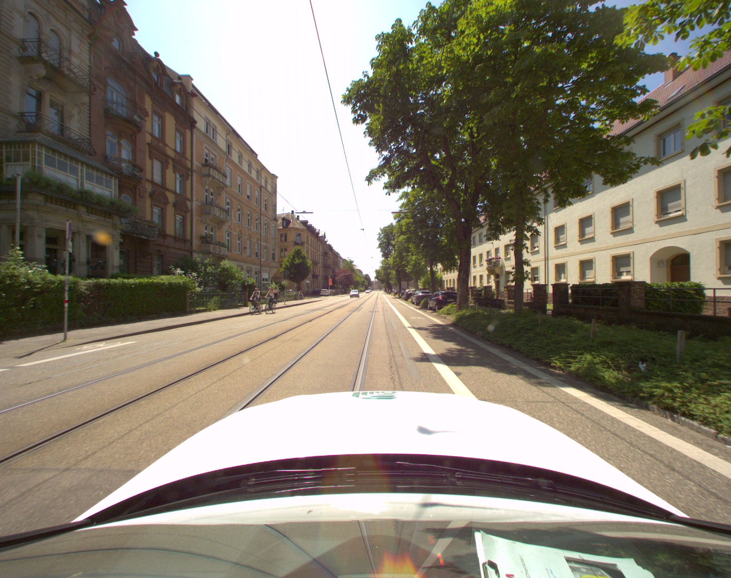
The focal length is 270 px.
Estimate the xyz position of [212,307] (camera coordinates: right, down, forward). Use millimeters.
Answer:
(-10843, 1342, 18718)

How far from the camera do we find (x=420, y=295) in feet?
88.8

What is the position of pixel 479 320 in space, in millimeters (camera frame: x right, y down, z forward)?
(3990, 1188, 9982)

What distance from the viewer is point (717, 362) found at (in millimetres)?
3496

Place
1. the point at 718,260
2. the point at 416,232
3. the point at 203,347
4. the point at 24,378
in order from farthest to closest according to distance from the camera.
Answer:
the point at 416,232 → the point at 718,260 → the point at 203,347 → the point at 24,378

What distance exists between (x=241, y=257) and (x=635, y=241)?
3683 centimetres

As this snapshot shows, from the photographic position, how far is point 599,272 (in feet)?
59.4

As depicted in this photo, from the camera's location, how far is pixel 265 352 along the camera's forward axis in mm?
6482

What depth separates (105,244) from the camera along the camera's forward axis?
1588 cm

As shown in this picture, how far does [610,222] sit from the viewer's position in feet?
56.3

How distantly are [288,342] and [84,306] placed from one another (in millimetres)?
9588

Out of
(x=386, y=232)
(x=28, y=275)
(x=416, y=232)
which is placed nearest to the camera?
(x=28, y=275)

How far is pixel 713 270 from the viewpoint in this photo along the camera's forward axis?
11.9 meters

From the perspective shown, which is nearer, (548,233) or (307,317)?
(307,317)

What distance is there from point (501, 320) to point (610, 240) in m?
14.5

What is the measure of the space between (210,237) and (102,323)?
17.1 meters

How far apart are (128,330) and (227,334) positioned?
4.01 metres

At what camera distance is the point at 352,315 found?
15623mm

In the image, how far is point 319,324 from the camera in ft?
38.9

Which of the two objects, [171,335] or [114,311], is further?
[114,311]

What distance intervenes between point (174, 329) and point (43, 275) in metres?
4.25

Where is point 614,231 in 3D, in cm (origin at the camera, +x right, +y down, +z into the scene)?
(1500, -338, 1685)
